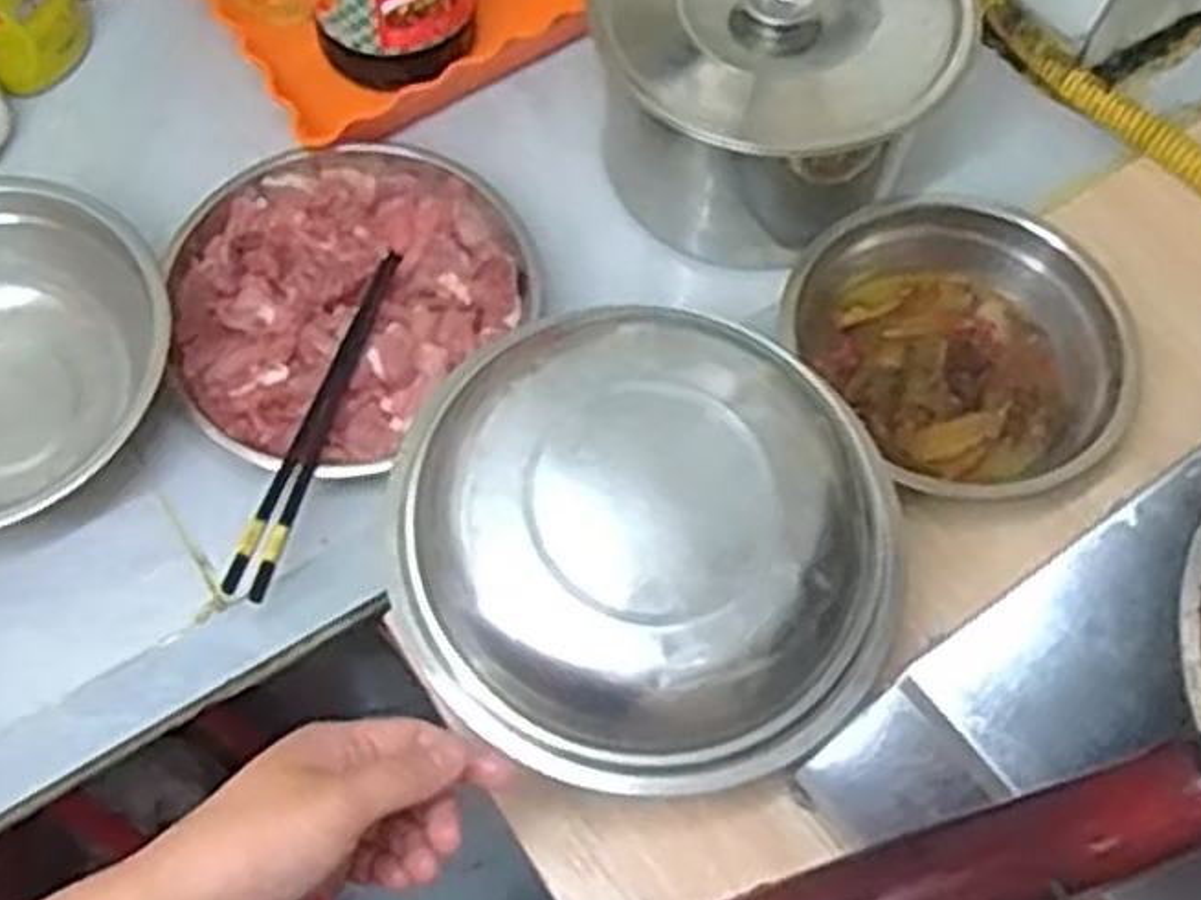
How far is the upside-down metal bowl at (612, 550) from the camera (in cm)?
59.7
